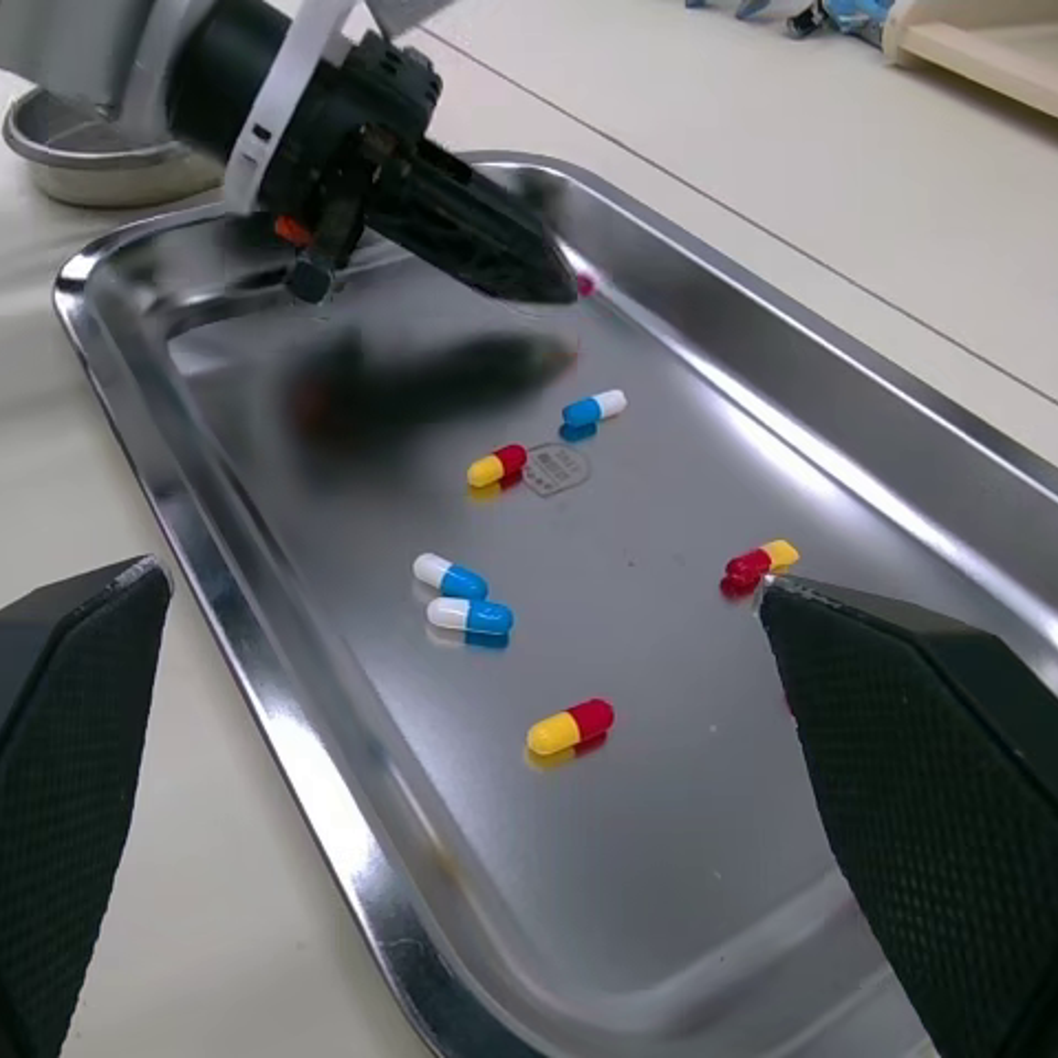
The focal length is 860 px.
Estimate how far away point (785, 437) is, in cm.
27.5
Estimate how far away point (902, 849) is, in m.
0.075
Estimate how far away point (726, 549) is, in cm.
24.5
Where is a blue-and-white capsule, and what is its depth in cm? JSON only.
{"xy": [605, 406], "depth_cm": 27.8}
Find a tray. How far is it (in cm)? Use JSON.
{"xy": [638, 898], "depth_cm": 17.5}
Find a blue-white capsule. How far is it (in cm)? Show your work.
Pixel: (486, 618)
Endpoints: (427, 611), (513, 621)
Apparent span = sqrt((513 - 427)**2 + (621 - 611)**2) = 87 px
True span ~ 2.1 cm
Depth = focal length * true span / apparent span = 860 * 2.1 / 87 = 20.8 cm
